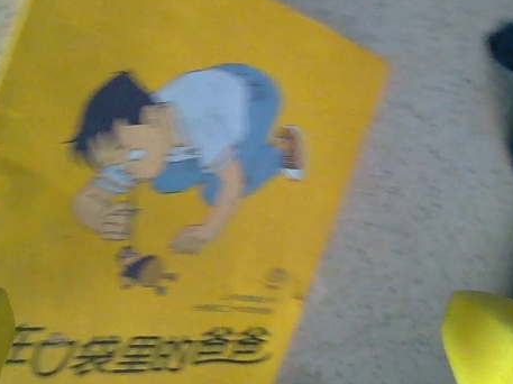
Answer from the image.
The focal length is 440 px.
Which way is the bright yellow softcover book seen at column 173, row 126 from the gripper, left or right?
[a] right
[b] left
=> [b]
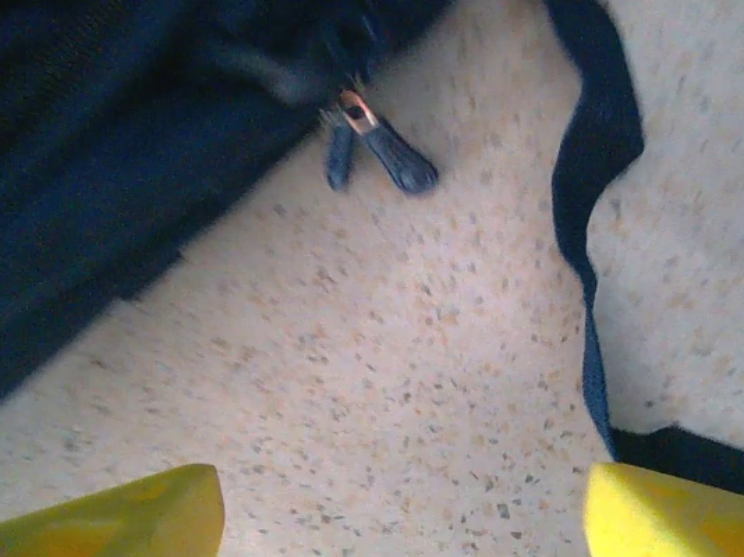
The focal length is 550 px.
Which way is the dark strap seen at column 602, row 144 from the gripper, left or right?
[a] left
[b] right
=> [b]
